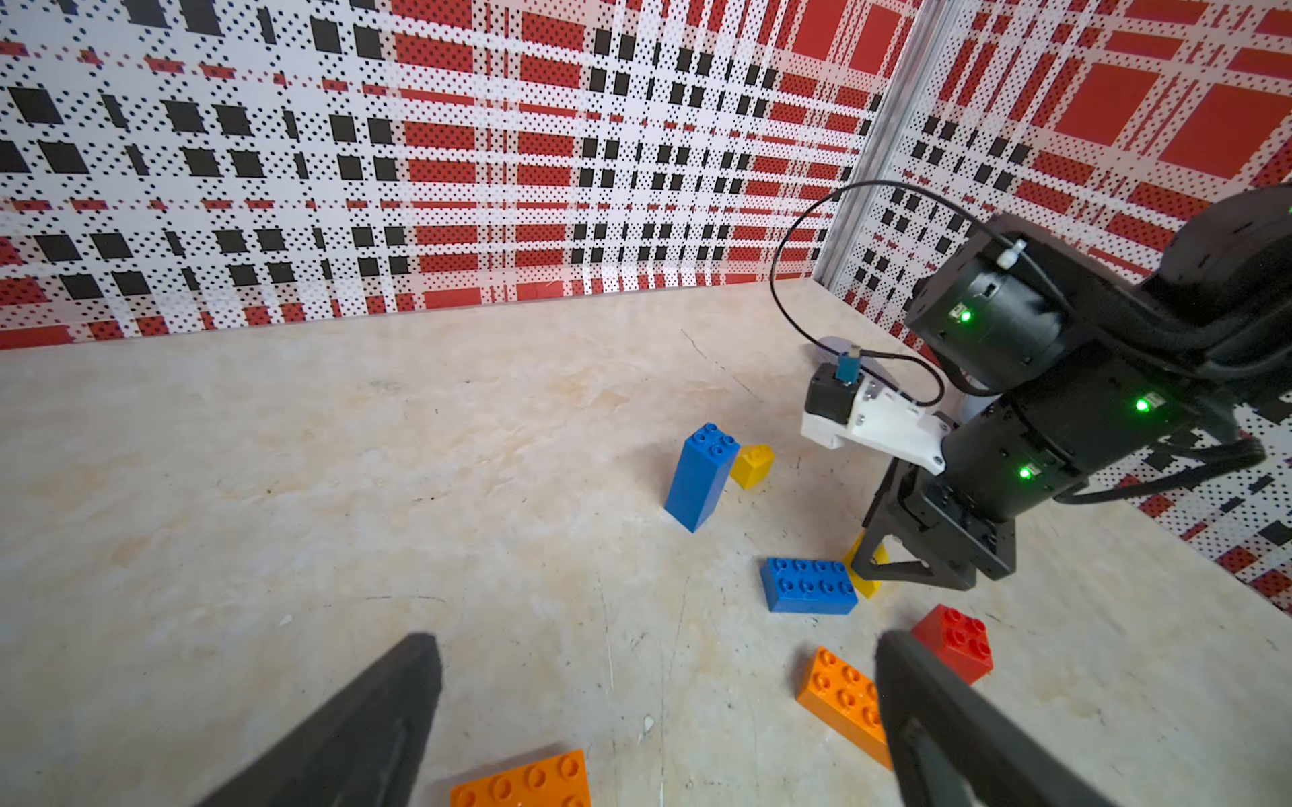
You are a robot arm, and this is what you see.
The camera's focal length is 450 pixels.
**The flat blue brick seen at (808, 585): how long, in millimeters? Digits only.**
68

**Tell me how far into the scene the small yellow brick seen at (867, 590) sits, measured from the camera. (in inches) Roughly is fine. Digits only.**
14

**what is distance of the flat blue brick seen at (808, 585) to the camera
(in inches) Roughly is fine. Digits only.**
13

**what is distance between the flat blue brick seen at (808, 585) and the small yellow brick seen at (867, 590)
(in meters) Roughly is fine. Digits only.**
0.06

